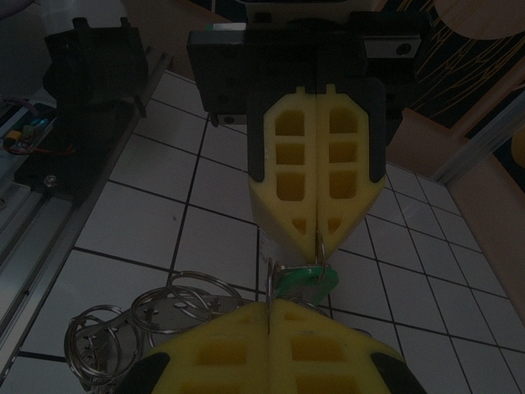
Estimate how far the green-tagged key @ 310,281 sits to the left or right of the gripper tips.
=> 1.4 cm right
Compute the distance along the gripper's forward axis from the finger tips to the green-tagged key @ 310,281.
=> 1.6 cm
